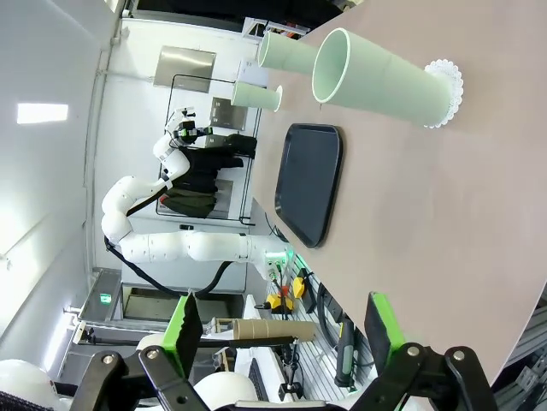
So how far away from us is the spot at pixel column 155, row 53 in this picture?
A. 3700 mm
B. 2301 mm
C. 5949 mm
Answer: A
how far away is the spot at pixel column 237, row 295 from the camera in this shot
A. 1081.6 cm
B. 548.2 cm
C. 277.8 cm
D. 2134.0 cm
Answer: B
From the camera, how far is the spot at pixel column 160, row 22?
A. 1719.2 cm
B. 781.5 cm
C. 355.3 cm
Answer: C
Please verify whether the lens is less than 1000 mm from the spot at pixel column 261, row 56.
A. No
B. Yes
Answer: B
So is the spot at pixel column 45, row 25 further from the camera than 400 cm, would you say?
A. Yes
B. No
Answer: B
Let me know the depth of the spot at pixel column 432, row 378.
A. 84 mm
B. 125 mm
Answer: A
